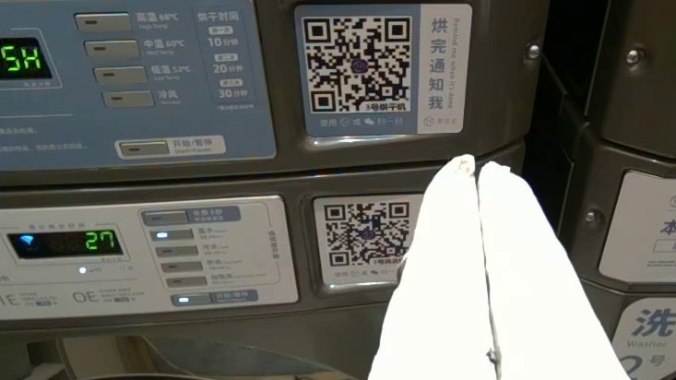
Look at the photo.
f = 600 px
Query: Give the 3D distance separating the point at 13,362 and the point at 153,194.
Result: Approx. 10.3 in
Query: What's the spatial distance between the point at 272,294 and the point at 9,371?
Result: Approx. 10.5 in
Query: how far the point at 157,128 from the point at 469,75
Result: Approx. 7.5 in
